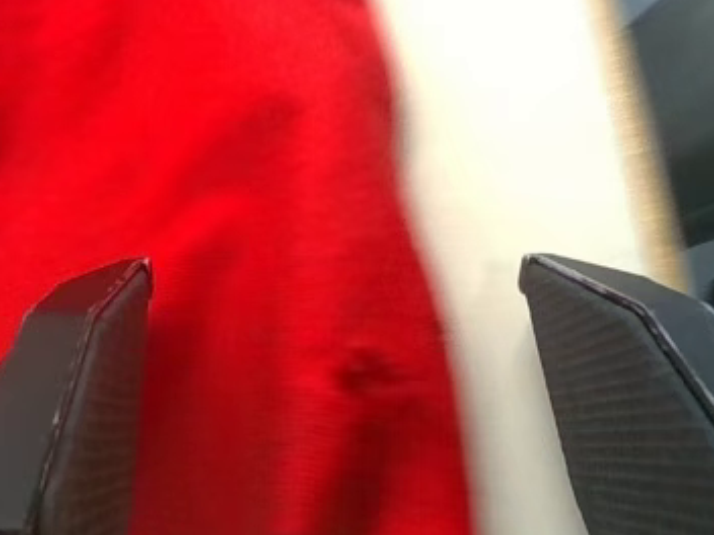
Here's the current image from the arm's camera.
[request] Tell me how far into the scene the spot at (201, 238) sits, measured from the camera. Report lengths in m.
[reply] I'd estimate 0.10m.
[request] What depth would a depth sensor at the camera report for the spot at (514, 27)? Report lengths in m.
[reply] The depth is 0.14m.
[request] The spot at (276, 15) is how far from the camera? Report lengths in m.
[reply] Somewhere near 0.11m.
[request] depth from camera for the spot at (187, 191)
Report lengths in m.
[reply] Its depth is about 0.10m.
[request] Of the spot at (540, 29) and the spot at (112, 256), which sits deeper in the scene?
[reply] the spot at (540, 29)
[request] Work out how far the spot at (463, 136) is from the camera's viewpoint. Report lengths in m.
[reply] Maybe 0.13m.
